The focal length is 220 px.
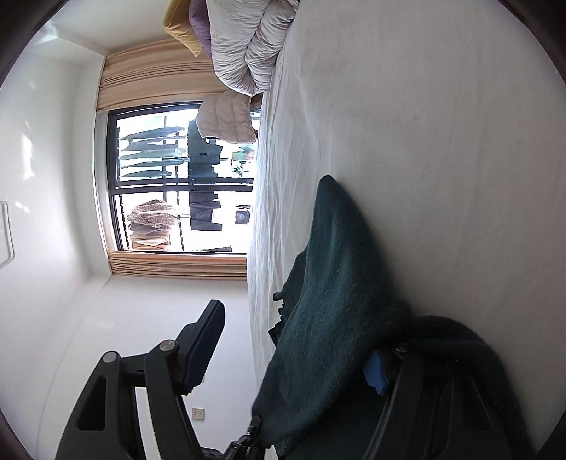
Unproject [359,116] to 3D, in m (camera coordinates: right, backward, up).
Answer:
(0.062, -0.148, 0.104)

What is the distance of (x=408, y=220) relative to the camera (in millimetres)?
104

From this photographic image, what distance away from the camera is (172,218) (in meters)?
2.882

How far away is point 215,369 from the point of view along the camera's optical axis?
56.24 inches

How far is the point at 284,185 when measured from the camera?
1.422 ft

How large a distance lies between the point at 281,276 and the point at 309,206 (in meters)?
0.182

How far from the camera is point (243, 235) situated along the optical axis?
141.00 inches

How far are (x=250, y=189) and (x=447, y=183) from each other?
98.89 inches

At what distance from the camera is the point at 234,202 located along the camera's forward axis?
3359 mm

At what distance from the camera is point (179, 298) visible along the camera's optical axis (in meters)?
2.115

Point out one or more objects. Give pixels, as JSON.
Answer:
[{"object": "lifted sweater", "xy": [328, 283]}]

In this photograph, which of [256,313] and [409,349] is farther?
[256,313]

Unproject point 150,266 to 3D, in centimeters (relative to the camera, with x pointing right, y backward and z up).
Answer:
(-164.6, -227.3, -28.5)

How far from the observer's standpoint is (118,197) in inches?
88.94

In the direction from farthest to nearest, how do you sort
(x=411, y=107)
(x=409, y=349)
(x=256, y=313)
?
(x=256, y=313), (x=411, y=107), (x=409, y=349)

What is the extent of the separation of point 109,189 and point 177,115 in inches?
52.28

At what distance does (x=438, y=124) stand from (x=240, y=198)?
343.9 centimetres

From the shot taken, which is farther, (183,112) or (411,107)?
(183,112)
